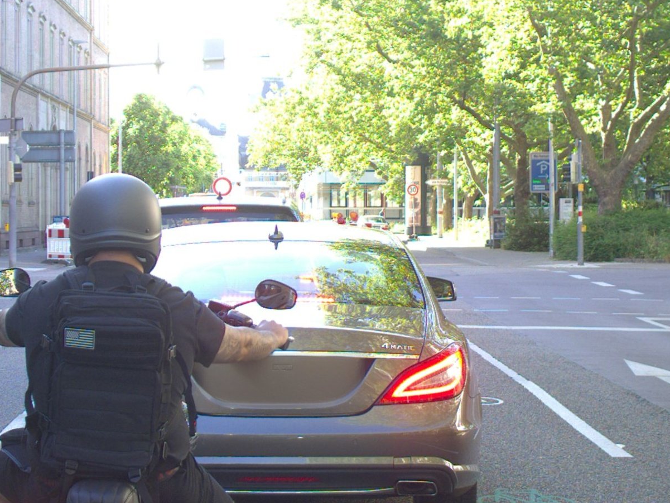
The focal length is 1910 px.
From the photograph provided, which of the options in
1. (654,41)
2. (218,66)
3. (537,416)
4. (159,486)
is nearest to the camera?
(159,486)

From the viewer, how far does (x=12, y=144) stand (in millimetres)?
60466

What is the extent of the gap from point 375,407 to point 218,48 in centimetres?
4415

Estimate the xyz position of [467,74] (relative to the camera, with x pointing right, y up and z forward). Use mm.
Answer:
(5012, 6651, 72439)

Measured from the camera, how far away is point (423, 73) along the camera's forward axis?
7390 cm

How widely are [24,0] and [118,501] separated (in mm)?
59712

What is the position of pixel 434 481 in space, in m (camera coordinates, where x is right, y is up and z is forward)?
(0.41, -0.94, 7.92)

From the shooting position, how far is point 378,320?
8166 mm

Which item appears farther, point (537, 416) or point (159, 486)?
point (537, 416)

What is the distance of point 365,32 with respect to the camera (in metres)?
76.0

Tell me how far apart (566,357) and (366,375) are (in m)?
12.3

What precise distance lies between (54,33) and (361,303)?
2498 inches

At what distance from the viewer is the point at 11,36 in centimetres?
6041

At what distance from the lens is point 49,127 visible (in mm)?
64481

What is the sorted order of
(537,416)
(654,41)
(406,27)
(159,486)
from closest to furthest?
(159,486)
(537,416)
(654,41)
(406,27)

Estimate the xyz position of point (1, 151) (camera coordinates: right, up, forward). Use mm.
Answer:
(-10478, 3133, 59760)

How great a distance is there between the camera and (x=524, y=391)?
1600 centimetres

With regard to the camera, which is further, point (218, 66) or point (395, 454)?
point (218, 66)

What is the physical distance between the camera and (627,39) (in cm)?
5151

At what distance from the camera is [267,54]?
51.7 metres

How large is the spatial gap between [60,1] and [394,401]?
6554 cm

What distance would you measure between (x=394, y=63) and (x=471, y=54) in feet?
24.4

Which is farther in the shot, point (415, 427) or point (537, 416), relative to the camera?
point (537, 416)
